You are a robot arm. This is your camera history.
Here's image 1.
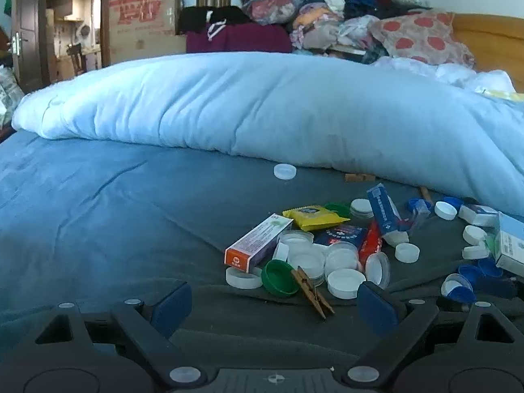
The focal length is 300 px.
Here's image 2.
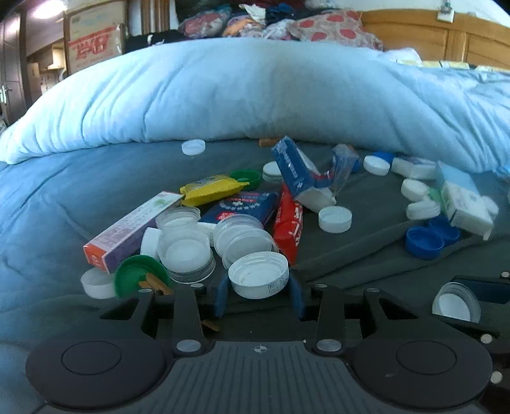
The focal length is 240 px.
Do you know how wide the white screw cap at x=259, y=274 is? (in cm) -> 3.4 centimeters
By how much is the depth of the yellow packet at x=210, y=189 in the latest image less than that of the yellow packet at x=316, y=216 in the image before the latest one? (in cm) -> 16.3 centimeters
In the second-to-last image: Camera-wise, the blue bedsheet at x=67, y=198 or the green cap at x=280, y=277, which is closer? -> The green cap
